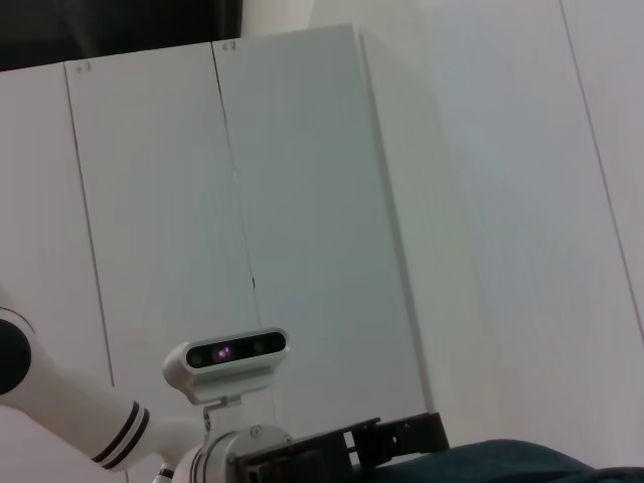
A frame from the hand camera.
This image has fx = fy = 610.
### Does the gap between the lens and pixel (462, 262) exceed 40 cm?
yes

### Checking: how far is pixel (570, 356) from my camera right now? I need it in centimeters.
76.7

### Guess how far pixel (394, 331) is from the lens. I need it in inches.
50.9

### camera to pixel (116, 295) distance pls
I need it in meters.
1.302

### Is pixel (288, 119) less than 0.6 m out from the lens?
no

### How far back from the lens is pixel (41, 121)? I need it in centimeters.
134.1

